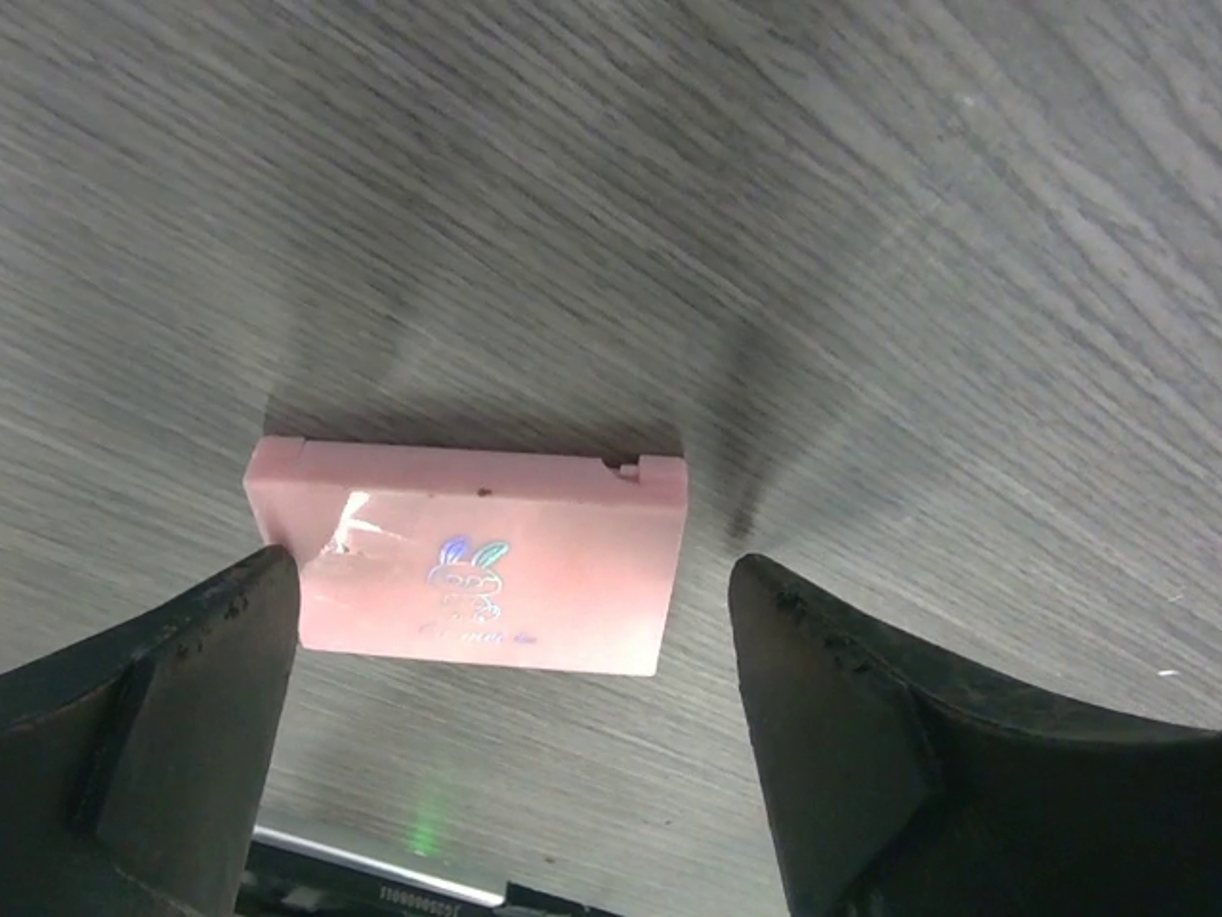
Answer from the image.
how wide would u say the pink palette is
a. 2.0 cm
b. 3.0 cm
c. 6.8 cm
d. 4.5 cm
=> c
How far is the pink palette from me, looking through this camera?
a. 21.5 cm
b. 14.4 cm
=> b
